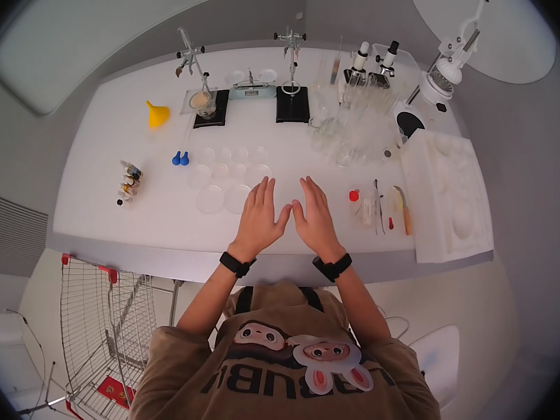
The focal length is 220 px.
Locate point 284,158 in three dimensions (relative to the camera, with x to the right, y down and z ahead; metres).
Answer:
(0.016, -0.174, 0.706)

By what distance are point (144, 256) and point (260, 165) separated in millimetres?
550

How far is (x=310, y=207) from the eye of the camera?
431 mm

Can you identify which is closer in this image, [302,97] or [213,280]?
[213,280]

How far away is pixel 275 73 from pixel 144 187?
0.662 meters

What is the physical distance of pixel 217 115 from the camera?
749mm

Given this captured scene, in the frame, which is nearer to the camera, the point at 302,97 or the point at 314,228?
the point at 314,228

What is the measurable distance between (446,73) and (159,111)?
1.082 meters

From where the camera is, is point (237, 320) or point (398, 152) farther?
point (398, 152)

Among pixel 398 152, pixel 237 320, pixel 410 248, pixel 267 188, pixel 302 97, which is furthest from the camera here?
pixel 302 97

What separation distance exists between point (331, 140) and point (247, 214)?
430 millimetres

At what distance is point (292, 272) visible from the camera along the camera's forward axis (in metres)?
0.649

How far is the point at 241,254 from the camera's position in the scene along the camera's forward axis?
1.322 ft

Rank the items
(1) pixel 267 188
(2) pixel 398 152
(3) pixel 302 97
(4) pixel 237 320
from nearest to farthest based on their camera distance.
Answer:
1. (4) pixel 237 320
2. (1) pixel 267 188
3. (2) pixel 398 152
4. (3) pixel 302 97

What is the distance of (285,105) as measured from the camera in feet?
2.613

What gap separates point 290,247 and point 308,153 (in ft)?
1.043

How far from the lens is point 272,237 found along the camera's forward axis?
42.3cm

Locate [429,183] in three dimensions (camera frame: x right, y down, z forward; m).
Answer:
(0.483, -0.085, 0.566)

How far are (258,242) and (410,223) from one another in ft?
1.800

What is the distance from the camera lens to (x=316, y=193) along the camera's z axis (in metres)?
0.456

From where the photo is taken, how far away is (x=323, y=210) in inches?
17.26

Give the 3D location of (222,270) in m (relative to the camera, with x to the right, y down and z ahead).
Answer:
(-0.112, 0.118, 0.395)

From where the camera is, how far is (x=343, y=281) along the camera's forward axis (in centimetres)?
39.5
